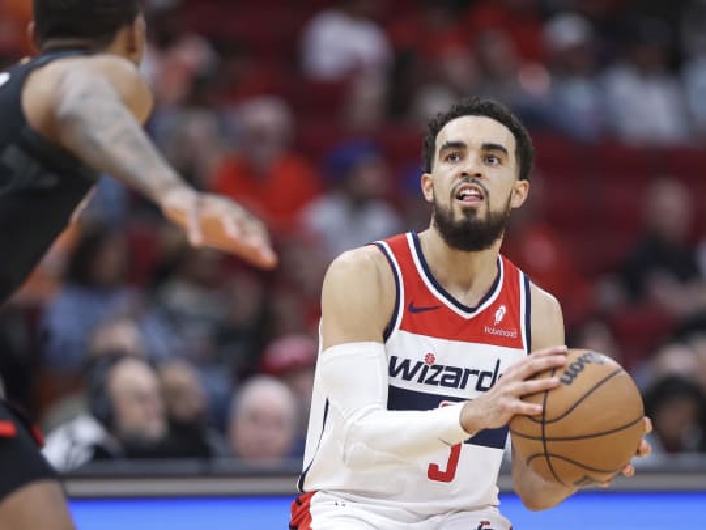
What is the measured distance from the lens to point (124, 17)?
803 cm

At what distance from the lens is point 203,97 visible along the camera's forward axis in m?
22.5

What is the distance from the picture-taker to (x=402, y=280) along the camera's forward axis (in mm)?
8897

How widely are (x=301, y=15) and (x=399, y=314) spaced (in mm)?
19421

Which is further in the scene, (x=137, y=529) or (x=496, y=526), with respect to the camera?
(x=137, y=529)

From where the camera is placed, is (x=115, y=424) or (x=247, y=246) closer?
(x=247, y=246)

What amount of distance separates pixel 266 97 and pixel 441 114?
16171mm

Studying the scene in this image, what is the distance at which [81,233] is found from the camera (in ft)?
60.9

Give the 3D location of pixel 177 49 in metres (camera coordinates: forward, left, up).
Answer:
(22.63, 1.41, 1.73)

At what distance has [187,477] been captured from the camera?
15.3 meters

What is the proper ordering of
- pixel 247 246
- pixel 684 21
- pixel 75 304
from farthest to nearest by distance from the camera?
1. pixel 684 21
2. pixel 75 304
3. pixel 247 246

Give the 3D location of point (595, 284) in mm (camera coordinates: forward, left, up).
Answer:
(25563, -2196, -178)

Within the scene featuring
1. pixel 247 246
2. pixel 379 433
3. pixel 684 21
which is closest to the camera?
pixel 247 246

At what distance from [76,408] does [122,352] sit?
723 mm

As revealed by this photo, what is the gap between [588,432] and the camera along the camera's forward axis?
798 centimetres

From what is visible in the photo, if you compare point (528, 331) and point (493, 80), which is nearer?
point (528, 331)

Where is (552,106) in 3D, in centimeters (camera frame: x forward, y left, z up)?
(2752, -194, 154)

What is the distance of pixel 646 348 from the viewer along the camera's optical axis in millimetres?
23013

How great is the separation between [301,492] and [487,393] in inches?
61.7

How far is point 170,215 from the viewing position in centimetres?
673

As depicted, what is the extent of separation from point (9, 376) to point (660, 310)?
7640 millimetres

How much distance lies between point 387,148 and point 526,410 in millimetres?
17271

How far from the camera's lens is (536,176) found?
87.5 feet
